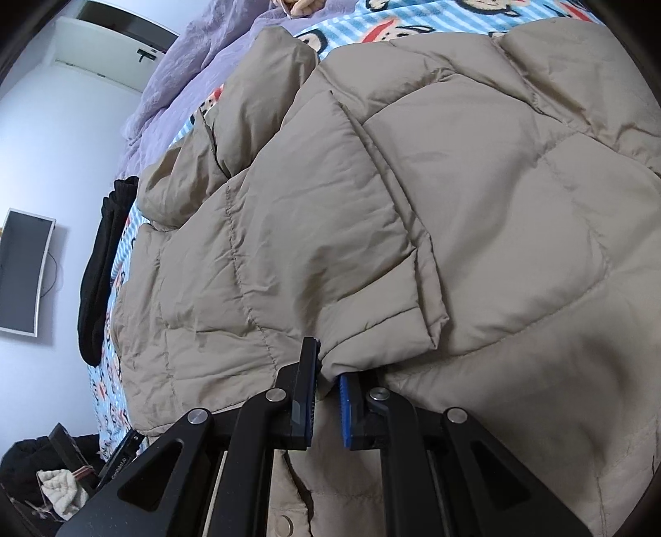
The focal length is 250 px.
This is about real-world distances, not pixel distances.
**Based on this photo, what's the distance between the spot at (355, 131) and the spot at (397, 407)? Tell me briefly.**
~10.9 cm

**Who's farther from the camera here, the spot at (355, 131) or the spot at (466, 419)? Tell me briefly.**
The spot at (355, 131).

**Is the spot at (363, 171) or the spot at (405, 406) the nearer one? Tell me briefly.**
The spot at (405, 406), it seems.

